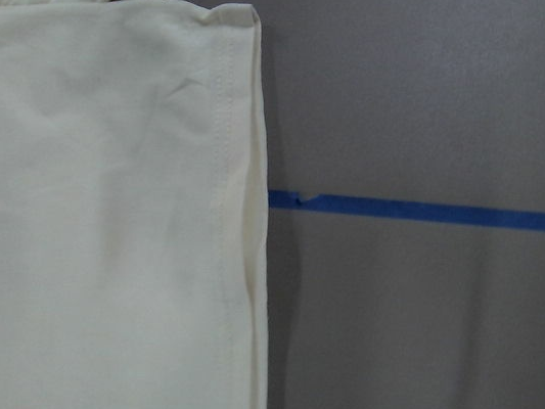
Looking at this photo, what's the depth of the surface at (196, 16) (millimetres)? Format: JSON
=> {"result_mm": 277}
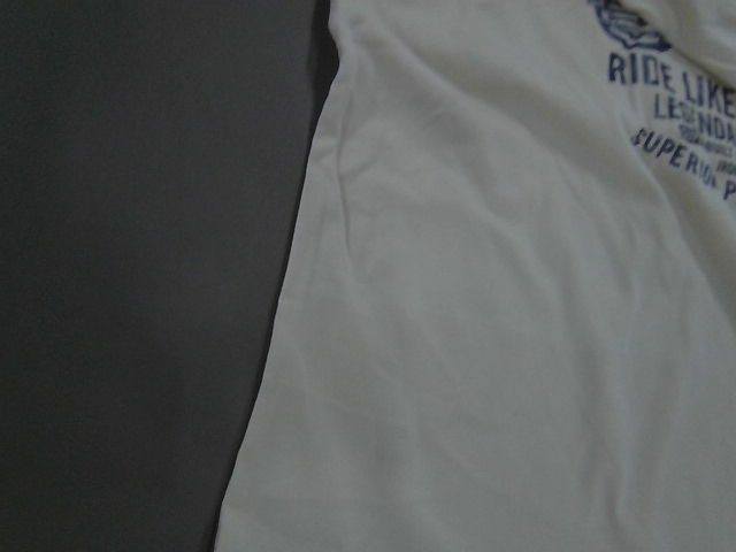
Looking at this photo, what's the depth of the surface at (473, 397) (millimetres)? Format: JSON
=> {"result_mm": 208}
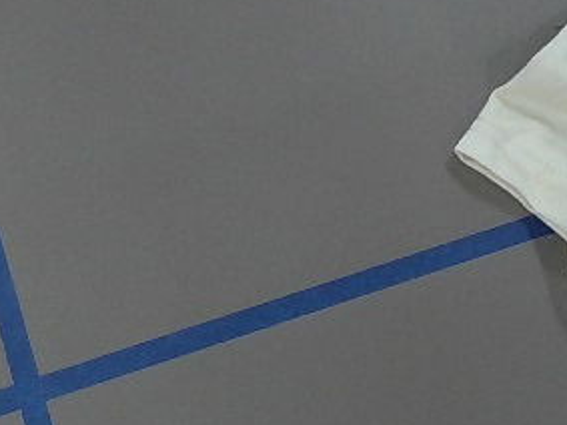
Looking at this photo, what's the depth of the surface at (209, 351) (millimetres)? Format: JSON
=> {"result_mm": 374}
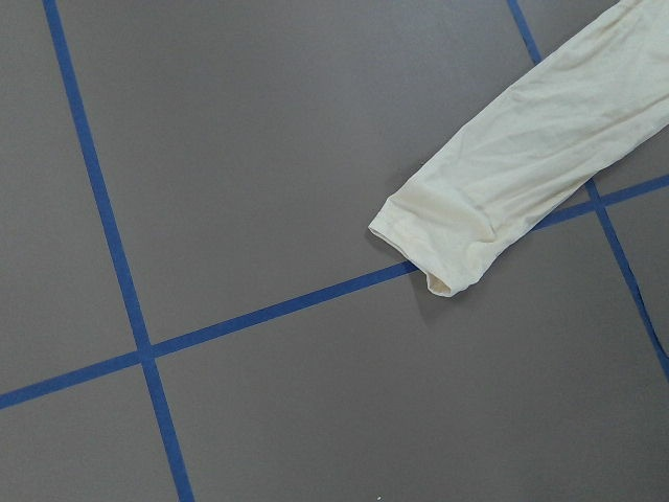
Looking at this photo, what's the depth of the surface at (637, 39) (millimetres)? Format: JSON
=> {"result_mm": 466}
